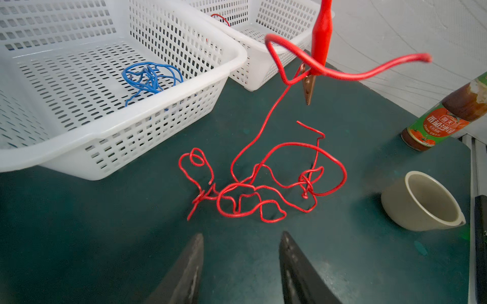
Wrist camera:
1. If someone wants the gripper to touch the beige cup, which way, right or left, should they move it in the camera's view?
right
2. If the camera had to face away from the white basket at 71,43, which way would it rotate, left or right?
right
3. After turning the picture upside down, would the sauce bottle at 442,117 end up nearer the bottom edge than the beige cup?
yes
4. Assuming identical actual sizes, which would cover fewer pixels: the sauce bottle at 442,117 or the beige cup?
the sauce bottle
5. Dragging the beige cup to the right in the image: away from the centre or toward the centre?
away from the centre
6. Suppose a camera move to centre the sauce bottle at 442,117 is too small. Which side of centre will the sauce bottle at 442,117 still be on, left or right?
right
